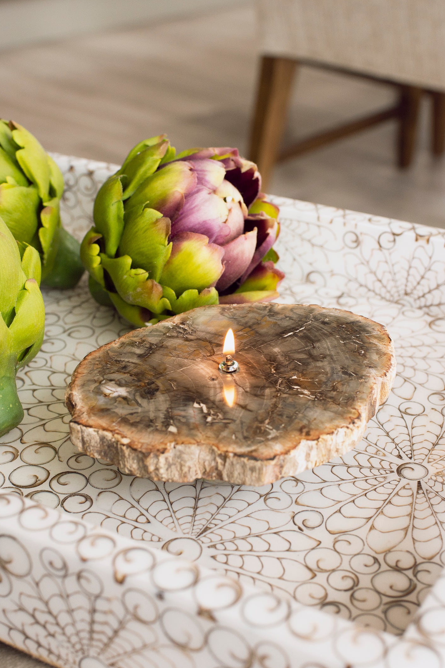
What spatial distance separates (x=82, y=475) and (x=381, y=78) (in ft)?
4.19

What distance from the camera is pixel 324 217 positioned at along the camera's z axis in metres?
0.63

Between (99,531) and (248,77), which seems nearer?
(99,531)

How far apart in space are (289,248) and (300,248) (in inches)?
0.4

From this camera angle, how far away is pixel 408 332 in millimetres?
577

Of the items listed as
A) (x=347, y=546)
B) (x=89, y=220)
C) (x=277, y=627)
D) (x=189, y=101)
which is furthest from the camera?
(x=189, y=101)

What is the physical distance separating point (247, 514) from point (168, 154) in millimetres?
289

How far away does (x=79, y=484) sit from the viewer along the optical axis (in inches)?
16.2

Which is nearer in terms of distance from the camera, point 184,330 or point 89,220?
point 184,330

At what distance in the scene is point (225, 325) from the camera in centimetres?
45

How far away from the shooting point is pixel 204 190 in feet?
1.58

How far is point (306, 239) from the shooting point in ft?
2.10

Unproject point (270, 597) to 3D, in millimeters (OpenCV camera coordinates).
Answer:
(20, 109, 280)

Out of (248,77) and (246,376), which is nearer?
(246,376)

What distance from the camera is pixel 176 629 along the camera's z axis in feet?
0.94

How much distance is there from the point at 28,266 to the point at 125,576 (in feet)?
0.83

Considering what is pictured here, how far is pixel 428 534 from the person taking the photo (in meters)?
0.38

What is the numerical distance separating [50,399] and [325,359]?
21cm

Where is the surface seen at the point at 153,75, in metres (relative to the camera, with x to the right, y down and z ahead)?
(-0.24, -0.88, 2.30)

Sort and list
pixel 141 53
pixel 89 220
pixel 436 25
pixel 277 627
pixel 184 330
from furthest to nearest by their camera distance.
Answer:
1. pixel 141 53
2. pixel 436 25
3. pixel 89 220
4. pixel 184 330
5. pixel 277 627

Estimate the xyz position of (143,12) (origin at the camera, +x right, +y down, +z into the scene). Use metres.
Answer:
(-0.35, -1.44, 3.02)

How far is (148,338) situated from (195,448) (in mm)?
110

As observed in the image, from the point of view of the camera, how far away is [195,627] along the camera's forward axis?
28 centimetres
